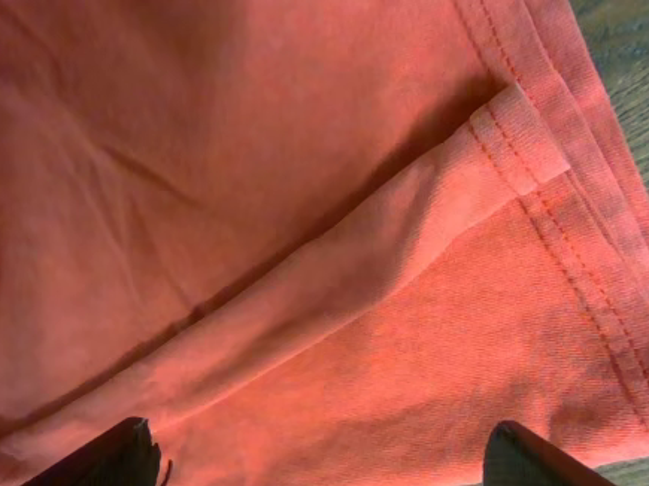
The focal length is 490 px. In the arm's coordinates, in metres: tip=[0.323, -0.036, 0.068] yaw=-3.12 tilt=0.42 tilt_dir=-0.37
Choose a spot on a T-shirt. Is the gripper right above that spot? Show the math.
T-shirt: pixel (258, 222)
Going straight down, the gripper lands at: (406, 314)
Gap right in the picture ≈ -0.055 m
Gap up in the picture ≈ 0.027 m
Picture right, in the arm's axes = (cos(yaw), sin(yaw)) = (cos(-3.12), sin(-3.12)) = (-1.000, -0.022)
Picture up, in the arm's axes = (-sin(yaw), cos(yaw)) = (0.022, -1.000)
Move = gap right × picture right + gap up × picture up = -0.055 × (-1.000, -0.022) + 0.027 × (0.022, -1.000) = (0.056, -0.026) m
Target = tip + move = (0.323, -0.036) + (0.056, -0.026) = (0.379, -0.062) m
Length of the move = √(0.056² + (-0.026)²) = 0.062 m
Lined up (within 0.02 m)? 0.062 ≥ 0.02, so no
